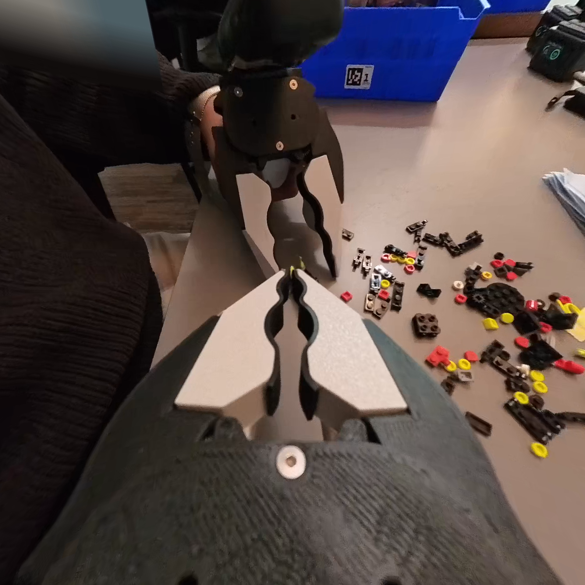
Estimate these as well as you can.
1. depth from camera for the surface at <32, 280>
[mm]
157 millimetres
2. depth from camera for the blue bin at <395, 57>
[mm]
351 millimetres
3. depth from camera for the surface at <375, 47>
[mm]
345 millimetres
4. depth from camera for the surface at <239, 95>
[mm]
170 millimetres
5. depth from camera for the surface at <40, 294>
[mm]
158 millimetres
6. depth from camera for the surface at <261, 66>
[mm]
158 millimetres
